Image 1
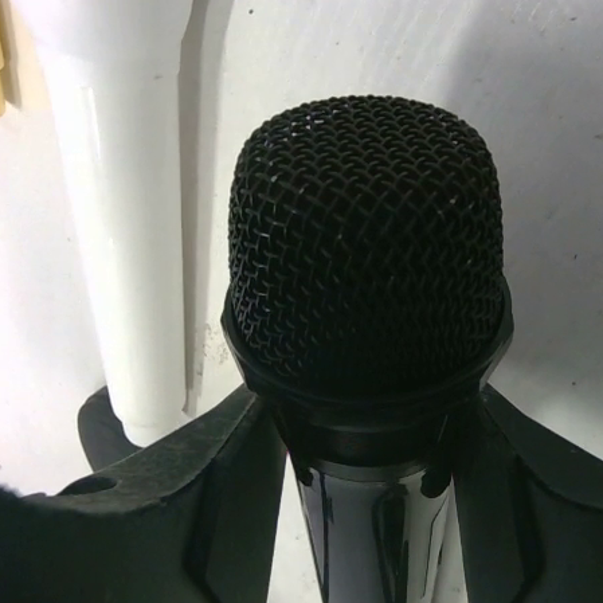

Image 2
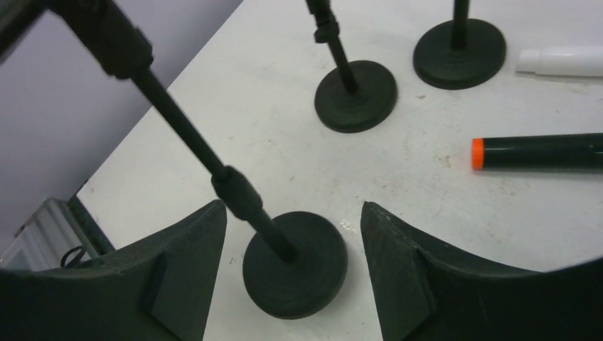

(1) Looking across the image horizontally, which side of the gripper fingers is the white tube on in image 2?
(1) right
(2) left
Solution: (1) right
